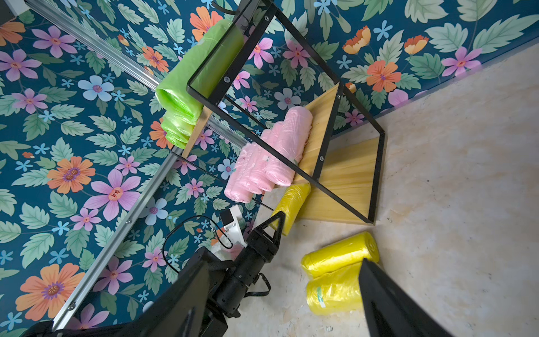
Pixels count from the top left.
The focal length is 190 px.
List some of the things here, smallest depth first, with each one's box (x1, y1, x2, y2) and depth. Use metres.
- green plastic roll: [156, 19, 244, 125], 0.212 m
- pink plastic roll: [265, 106, 313, 186], 0.324 m
- pink plastic roll: [250, 121, 283, 192], 0.341 m
- pink plastic roll: [238, 129, 273, 194], 0.369 m

